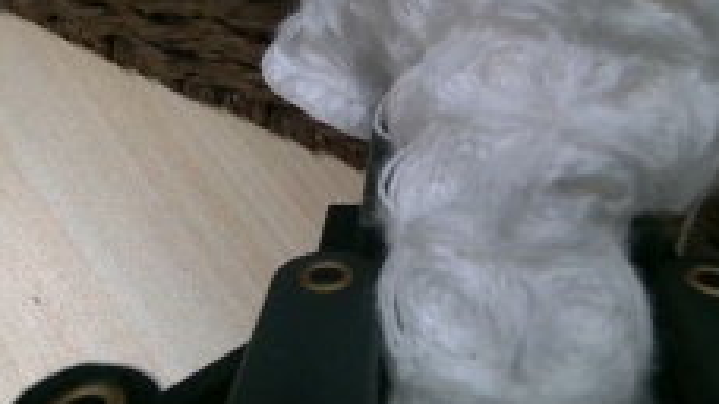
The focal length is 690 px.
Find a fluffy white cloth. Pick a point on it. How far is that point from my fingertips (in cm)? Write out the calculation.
Where the fingertips would meet: pixel (466, 156), depth ≈ 11.2 cm
Fluffy white cloth: pixel (569, 14), depth ≈ 6.5 cm
Forward = object depth − fingertip depth = 6.5 − 11.2 = -4.7 cm
Right of the fingertips ≈ 0.6 cm
Down from the fingertips ≈ -1.6 cm
Straight-line distance = √(forward² + right² + down²) = √((-4.7)² + 0.6² + (-1.6)²) = 5.0 cm
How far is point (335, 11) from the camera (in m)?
0.081
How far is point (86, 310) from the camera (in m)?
0.134
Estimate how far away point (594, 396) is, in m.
0.061
